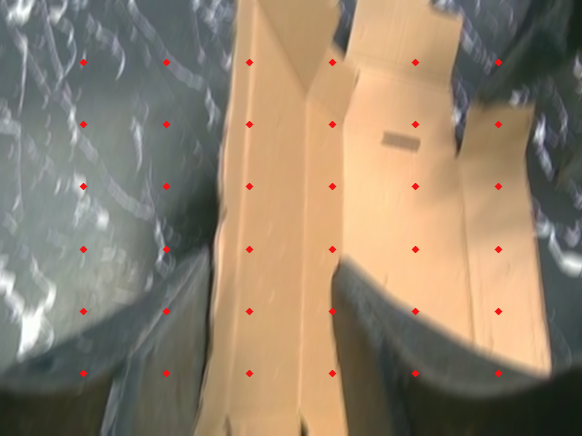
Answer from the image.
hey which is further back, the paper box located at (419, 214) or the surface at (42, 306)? the paper box located at (419, 214)
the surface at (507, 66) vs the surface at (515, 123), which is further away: the surface at (515, 123)
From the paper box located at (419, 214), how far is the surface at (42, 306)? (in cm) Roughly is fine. 23 centimeters
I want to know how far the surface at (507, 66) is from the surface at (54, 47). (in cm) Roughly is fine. 27 centimeters
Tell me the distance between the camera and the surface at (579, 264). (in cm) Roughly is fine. 40 centimeters
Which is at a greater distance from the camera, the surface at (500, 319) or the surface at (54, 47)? the surface at (500, 319)
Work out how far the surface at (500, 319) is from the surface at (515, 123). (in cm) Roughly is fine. 14 centimeters
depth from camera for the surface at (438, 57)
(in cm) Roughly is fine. 38 centimeters
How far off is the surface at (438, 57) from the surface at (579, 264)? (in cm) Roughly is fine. 19 centimeters
